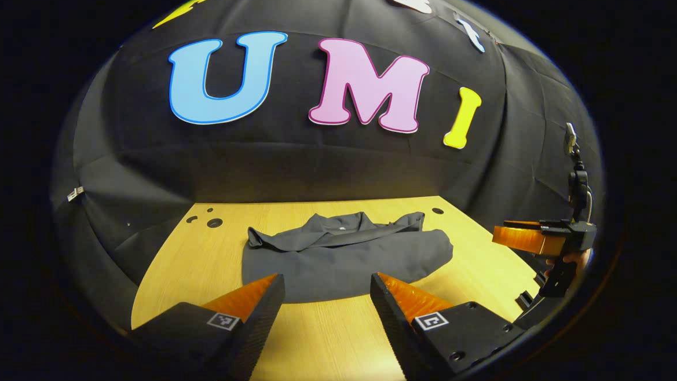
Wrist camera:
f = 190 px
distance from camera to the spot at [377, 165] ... 61.8 centimeters
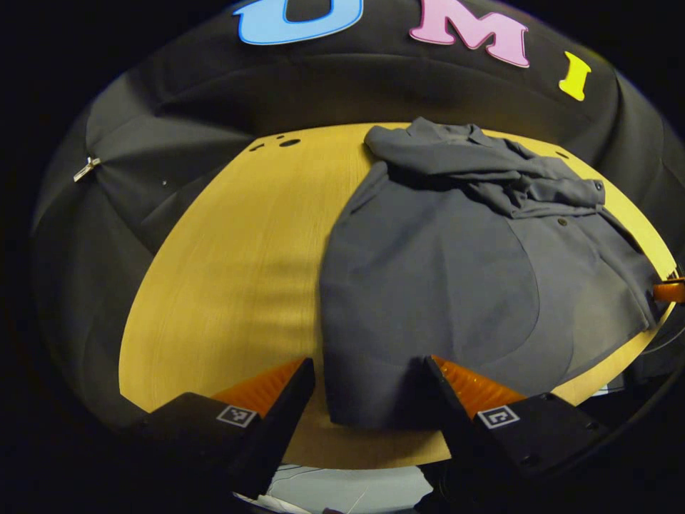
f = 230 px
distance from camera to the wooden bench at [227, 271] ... 21.9 centimeters
